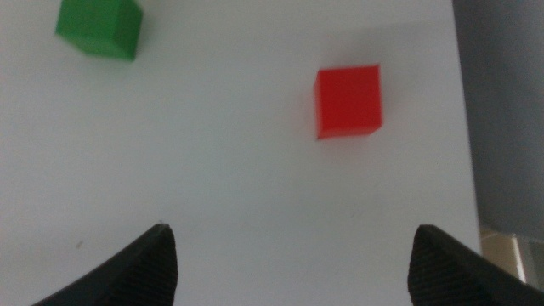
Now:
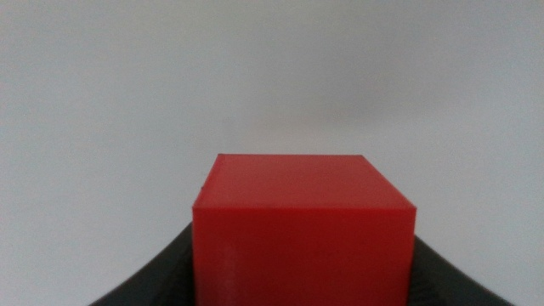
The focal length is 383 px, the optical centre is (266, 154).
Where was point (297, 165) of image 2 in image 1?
[334, 86]
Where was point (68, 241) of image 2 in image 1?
[211, 148]
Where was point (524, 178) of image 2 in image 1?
[443, 137]
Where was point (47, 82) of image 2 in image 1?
[220, 70]
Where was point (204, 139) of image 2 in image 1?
[286, 103]
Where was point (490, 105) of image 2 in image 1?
[423, 99]
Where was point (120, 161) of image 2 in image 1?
[245, 109]
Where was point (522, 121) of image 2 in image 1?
[439, 108]
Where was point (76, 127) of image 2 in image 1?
[229, 91]
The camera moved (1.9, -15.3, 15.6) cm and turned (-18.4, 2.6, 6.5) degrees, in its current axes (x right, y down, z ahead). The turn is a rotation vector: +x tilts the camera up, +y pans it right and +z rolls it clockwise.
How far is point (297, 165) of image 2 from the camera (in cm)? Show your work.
In image 1: (334, 86)
Lens distortion: small
With the camera's turn undone = (334, 86) rotated by (18.4, -2.6, -6.5) degrees = (307, -60)
Shift in y = -60 - 165 = -225 px
Pixels from centre = -60 - 154 = -214 px
Depth = (focal length * move down - pixels from centre * move ahead) / shift = (383 * (-15.3) - (-214) * 15.6) / (-225) = (-5859.9 - (-3338.4)) / (-225) = -2521.5 / (-225) = 11.2 cm
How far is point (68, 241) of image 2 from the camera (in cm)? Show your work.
In image 1: (211, 148)
Lens distortion: small
With the camera's turn undone = (211, 148) rotated by (18.4, -2.6, -6.5) degrees = (182, 28)
Shift in y = 28 - 241 = -213 px
Pixels from centre = 28 - 154 = -126 px
Depth = (focal length * move down - pixels from centre * move ahead) / shift = (383 * (-15.3) - (-126) * 15.6) / (-213) = (-5859.9 - (-1965.6)) / (-213) = -3894.3 / (-213) = 18.3 cm
